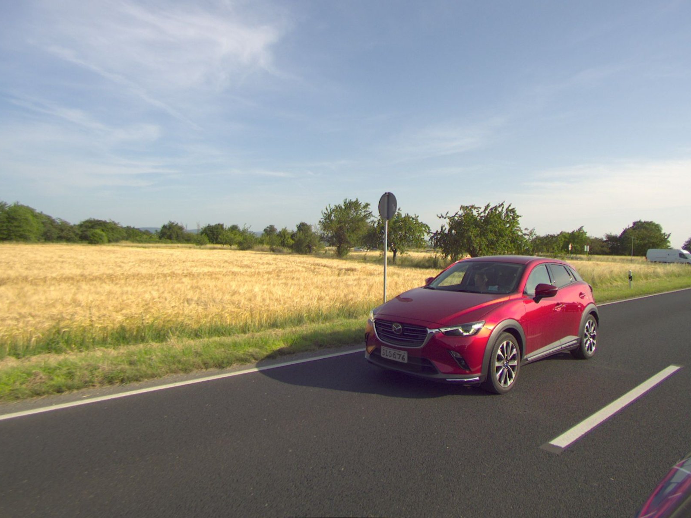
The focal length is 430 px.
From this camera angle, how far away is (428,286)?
6.06 metres

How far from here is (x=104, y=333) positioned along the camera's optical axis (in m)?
8.27

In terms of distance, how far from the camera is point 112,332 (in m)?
8.18

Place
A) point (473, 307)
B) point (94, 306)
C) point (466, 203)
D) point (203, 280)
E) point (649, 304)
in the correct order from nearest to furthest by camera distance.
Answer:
1. point (473, 307)
2. point (94, 306)
3. point (649, 304)
4. point (203, 280)
5. point (466, 203)

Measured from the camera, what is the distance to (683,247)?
64238mm

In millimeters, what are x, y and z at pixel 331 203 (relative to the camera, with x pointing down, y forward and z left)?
(-6387, 50606, 1723)

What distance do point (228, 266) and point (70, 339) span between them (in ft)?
56.8

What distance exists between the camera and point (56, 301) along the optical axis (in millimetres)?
9367

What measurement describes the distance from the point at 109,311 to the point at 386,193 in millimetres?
6375

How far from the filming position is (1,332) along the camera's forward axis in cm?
714

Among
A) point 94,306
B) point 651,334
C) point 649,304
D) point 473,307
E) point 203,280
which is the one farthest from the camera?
point 203,280

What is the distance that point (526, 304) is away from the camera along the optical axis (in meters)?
5.13

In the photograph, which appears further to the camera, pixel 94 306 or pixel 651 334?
pixel 94 306

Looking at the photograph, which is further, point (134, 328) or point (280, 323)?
point (280, 323)

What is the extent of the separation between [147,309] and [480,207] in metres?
28.8

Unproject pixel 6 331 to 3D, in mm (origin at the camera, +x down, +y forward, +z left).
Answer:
(1176, 7191, 5717)

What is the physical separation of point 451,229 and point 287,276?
2118 centimetres

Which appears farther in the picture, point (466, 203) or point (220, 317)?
point (466, 203)

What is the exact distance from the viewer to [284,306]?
1070 centimetres

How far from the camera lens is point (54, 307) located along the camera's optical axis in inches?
342

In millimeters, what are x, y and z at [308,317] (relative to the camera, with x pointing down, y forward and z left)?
(1434, 10902, 936)

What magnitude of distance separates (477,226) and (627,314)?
22.8 meters

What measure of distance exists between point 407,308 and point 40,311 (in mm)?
7459
